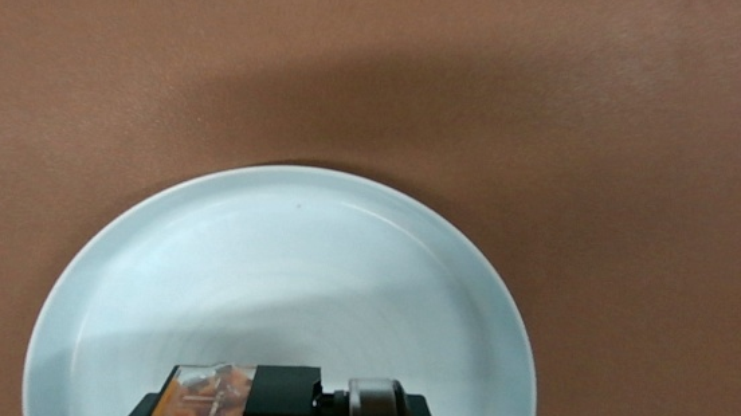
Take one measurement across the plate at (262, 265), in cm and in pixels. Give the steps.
Real size: about 16.7 cm
Edges: (40, 313), (524, 328)
Apparent size = sqrt((524 - 40)^2 + (328 - 313)^2) = 484 px
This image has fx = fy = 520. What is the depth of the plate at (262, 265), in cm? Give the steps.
Distance from the camera = focal length * real size / apparent size = 520 * 16.7 / 484 = 17.9 cm
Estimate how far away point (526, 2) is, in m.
0.18
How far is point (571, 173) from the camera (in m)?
0.19
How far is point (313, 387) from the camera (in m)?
0.14
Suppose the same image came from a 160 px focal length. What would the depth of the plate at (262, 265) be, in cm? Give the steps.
Distance from the camera = focal length * real size / apparent size = 160 * 16.7 / 484 = 5.5 cm
